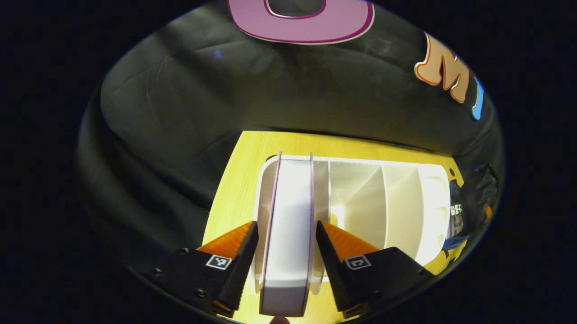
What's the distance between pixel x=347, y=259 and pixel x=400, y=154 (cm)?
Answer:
It comes to 53.7 centimeters.
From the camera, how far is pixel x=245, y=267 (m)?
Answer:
The depth is 0.075 meters.
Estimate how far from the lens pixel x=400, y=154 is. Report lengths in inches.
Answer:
Looks like 16.6 inches.
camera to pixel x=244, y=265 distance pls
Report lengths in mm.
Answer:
The camera is 75 millimeters from pixel x=244, y=265.
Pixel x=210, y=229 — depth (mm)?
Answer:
Close to 273 millimeters.
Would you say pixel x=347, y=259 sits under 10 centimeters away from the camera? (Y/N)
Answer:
Y
